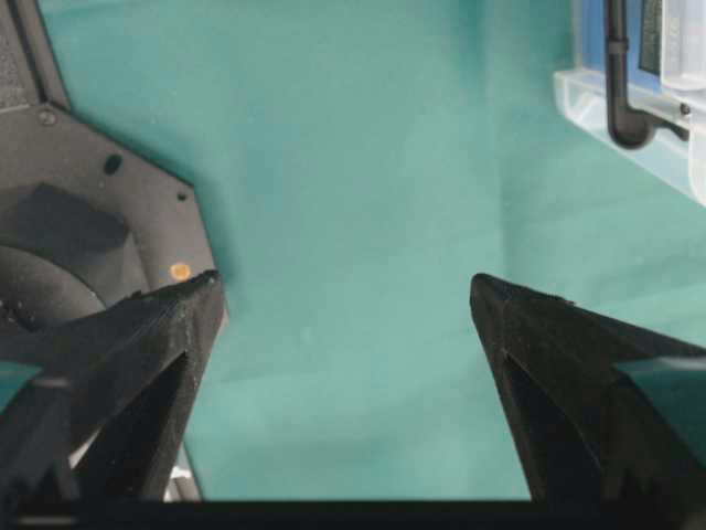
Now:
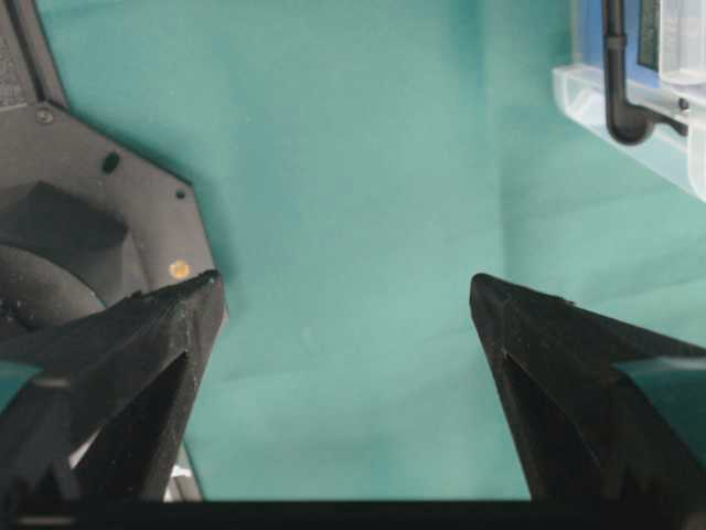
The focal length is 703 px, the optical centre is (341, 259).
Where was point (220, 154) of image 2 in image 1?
[221, 155]
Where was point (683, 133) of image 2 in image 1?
[684, 137]
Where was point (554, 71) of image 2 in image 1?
[555, 74]
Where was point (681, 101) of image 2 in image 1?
[682, 106]
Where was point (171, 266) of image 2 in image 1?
[172, 267]
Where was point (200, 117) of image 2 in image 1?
[201, 118]
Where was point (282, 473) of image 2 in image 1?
[282, 473]
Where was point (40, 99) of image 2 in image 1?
[42, 101]
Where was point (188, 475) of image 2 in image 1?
[187, 476]
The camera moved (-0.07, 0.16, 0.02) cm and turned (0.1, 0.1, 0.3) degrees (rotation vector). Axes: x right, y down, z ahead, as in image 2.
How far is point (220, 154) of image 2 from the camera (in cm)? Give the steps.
In image 1: (221, 155)
Lens distortion: small
With the camera's turn undone = (221, 155) rotated by (-0.1, -0.1, -0.3) degrees = (219, 157)
Disparity in y = 157 - 154 = 3 px, too small to triangulate
Depth ≈ 40.3 cm
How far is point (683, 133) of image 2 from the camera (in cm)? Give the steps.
In image 1: (684, 137)
Lens distortion: small
With the camera's turn undone = (684, 137) rotated by (-0.1, -0.1, -0.3) degrees = (682, 137)
Disparity in y = 137 - 133 = 4 px, too small to triangulate
Depth ≈ 28.5 cm
